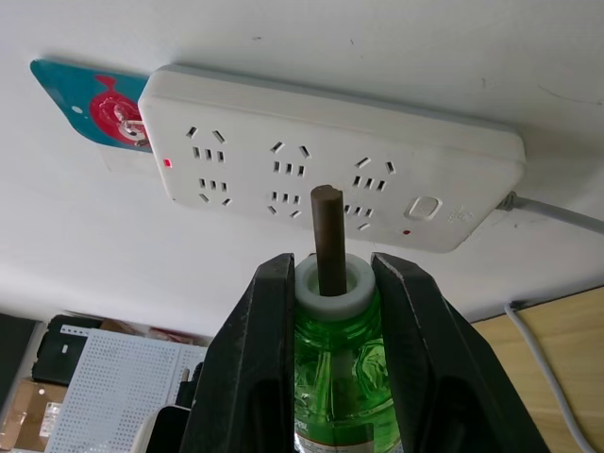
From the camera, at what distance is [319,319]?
0.277 ft

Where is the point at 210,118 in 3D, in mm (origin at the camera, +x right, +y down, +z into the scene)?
(-42, -47, 165)

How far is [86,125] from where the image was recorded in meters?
0.22

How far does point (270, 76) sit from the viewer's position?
0.17m

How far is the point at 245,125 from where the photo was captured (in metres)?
0.17

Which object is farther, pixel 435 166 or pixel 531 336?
pixel 531 336

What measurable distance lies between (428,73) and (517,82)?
0.126ft

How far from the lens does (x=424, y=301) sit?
0.238 ft

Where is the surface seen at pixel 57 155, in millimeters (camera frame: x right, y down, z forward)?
(-187, -52, 274)

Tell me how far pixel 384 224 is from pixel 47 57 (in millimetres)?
200

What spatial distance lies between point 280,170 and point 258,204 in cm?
3.6

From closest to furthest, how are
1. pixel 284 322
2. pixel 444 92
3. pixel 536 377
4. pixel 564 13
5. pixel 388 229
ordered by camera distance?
pixel 284 322 < pixel 564 13 < pixel 444 92 < pixel 388 229 < pixel 536 377

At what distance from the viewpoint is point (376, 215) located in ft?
0.69

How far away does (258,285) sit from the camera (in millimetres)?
79

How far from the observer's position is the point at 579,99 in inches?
6.31

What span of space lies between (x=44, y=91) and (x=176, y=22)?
11.0cm

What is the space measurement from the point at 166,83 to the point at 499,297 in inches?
16.68

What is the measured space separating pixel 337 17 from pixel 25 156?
0.27 m

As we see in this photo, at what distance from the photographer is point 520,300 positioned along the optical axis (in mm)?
426

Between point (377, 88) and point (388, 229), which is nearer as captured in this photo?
point (377, 88)

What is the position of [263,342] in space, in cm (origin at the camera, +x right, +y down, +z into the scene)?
(-0.7, 2.1, 6.5)

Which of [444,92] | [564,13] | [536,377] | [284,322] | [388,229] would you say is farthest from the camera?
[536,377]

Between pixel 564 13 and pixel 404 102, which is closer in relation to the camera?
pixel 564 13
